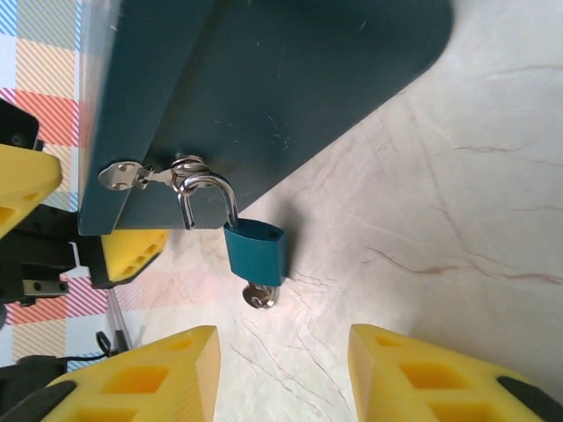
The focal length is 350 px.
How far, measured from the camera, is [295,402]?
0.14 m

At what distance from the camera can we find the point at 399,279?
0.10 m

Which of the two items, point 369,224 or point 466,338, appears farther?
point 369,224

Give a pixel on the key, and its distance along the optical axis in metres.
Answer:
(259, 298), 0.153 metres

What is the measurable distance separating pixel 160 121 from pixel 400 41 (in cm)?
6.4

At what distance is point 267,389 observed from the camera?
15.6cm

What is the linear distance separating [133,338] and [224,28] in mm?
478

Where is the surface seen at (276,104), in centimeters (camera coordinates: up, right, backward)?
(3.0, 0.0, -9.5)

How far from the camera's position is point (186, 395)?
0.218 feet

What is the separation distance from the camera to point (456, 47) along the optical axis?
83mm

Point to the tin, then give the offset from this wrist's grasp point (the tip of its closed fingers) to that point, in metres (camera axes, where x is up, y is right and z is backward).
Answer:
(264, 79), offset (0.068, -0.005, 0.008)

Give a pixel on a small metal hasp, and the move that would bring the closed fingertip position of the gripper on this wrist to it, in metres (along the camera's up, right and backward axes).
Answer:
[145,174], offset (0.048, -0.045, -0.022)

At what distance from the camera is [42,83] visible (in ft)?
2.03

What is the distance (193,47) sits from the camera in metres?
0.07

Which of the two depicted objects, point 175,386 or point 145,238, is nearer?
point 175,386

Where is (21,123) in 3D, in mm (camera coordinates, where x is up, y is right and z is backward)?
(59, -170, -228)

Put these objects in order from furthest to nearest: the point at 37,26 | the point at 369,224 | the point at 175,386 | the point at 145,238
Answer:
the point at 37,26 → the point at 145,238 → the point at 369,224 → the point at 175,386

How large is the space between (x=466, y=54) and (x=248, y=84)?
5.3 cm

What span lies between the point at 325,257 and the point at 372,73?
0.208ft

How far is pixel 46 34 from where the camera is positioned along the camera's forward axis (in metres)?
0.61
